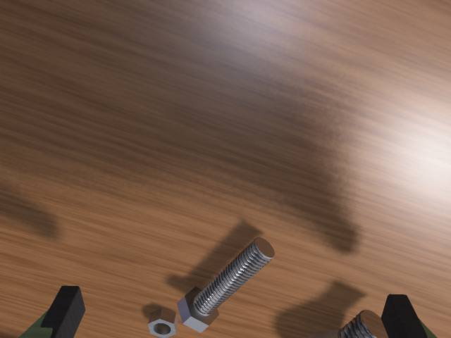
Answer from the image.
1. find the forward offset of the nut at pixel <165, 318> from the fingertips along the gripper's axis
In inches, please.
0.6in
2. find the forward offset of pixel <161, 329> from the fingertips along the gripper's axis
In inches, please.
0.7in
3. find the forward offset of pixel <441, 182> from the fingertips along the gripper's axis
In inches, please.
0.6in
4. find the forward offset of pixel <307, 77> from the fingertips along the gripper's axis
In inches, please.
0.6in
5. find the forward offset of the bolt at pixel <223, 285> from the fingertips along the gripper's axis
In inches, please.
0.3in
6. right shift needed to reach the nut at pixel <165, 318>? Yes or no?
no
